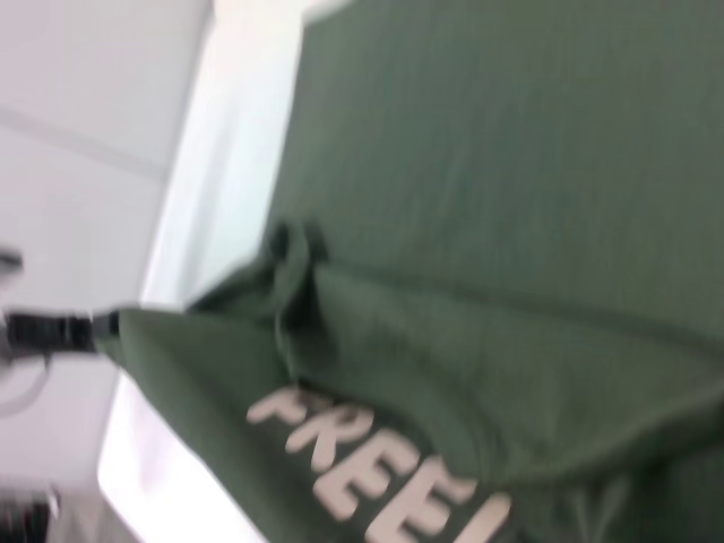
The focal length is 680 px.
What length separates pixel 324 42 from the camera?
62.1cm

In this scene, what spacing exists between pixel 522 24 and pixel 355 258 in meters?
0.19

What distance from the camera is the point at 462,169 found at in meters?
0.41

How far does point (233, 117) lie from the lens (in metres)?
0.79

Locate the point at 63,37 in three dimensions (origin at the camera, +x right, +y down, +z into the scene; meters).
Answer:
(-0.374, -0.290, 0.850)

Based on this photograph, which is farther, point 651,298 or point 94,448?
point 94,448

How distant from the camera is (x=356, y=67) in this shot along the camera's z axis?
21.94 inches

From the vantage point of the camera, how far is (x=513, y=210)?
370 mm

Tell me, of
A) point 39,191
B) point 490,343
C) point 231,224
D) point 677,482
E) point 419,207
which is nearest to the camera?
point 677,482

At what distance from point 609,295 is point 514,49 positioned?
172mm

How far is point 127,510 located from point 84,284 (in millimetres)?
288

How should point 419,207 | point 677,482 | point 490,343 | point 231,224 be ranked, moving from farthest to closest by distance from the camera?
1. point 231,224
2. point 419,207
3. point 490,343
4. point 677,482

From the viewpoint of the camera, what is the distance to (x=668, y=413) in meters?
0.27

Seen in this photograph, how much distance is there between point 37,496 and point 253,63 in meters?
0.60

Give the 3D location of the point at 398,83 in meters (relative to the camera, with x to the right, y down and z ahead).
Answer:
(0.022, -0.139, 0.498)

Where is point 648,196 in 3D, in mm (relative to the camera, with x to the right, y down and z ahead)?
(122, -34, 300)

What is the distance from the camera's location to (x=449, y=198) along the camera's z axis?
417 millimetres

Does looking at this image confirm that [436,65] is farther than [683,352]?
Yes

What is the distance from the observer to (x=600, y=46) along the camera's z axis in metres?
0.35

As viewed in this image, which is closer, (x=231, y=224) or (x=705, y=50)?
(x=705, y=50)

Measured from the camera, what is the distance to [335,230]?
0.52 metres

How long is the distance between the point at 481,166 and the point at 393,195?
0.08m

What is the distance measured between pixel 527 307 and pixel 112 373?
0.71m
